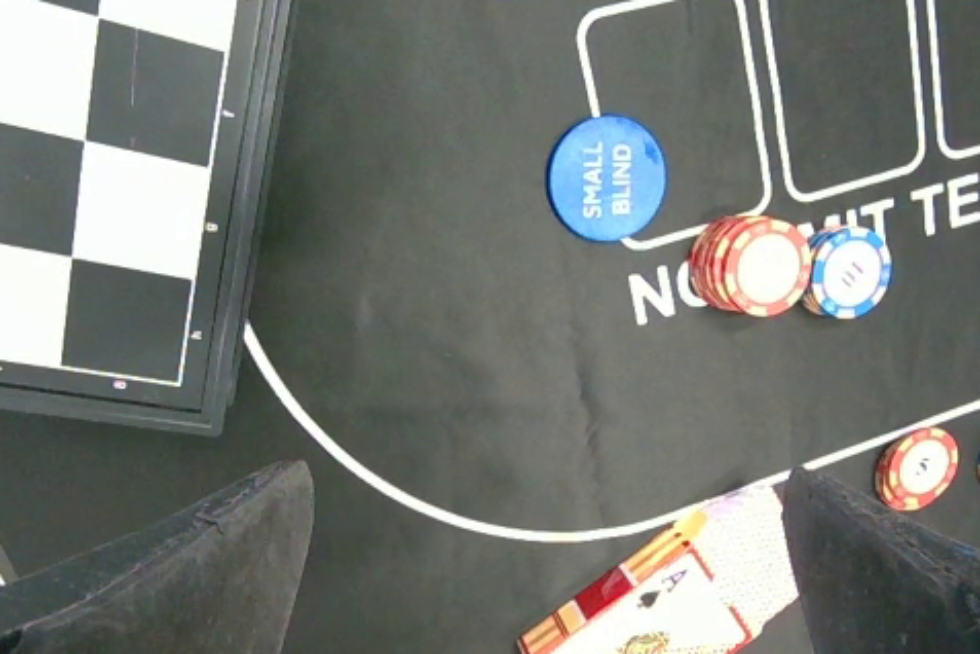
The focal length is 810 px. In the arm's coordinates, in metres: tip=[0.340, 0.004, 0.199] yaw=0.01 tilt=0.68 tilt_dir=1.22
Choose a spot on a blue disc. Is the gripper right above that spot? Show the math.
Blue disc: at (605, 165)
Going straight down, the gripper lands at: (421, 323)
Offset right in the image ≈ 0.073 m
Offset up in the image ≈ 0.062 m
Image right, in the arm's axes = (cos(yaw), sin(yaw)) = (cos(0.01), sin(0.01)) = (1.000, 0.010)
Image up, in the arm's axes = (-sin(yaw), cos(yaw)) = (-0.010, 1.000)
Move = offset right × image right + offset up × image up = 0.073 × (1.000, 0.010) + 0.062 × (-0.010, 1.000) = (0.072, 0.063) m
New position = tip + move = (0.340, 0.004) + (0.072, 0.063) = (0.412, 0.067) m
Distance to move = √(0.072² + 0.063²) = 0.096 m
Lined up (within 0.02 m)? 0.096 ≥ 0.02, so no
